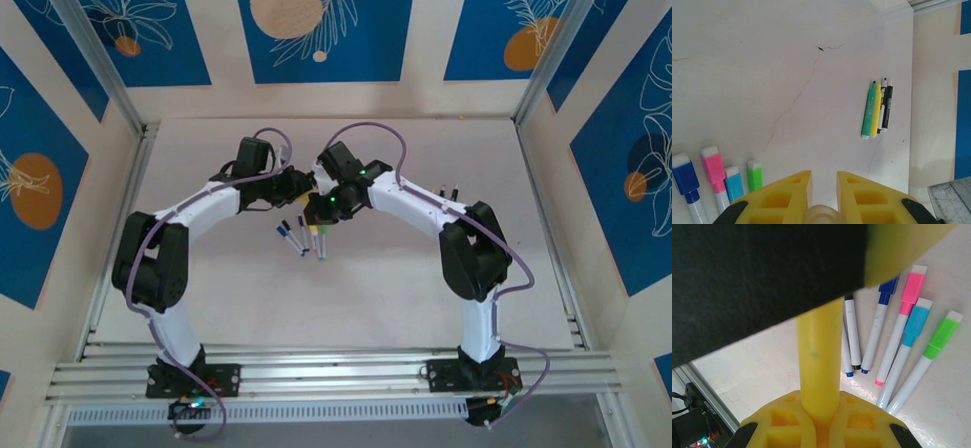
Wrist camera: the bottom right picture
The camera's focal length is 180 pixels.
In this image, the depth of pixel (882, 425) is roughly 6.1 cm.
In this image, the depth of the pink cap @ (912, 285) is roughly 15.1 cm.
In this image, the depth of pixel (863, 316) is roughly 18.7 cm.
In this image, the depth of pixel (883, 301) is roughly 16.6 cm.
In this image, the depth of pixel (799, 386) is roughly 24.8 cm.
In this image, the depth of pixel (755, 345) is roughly 28.9 cm.
